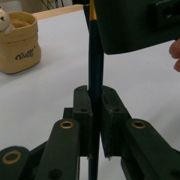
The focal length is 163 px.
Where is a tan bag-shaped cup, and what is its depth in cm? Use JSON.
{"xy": [16, 46], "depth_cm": 24.6}
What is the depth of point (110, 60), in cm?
32.3
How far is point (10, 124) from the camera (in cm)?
21.1
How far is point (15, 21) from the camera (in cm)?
28.1
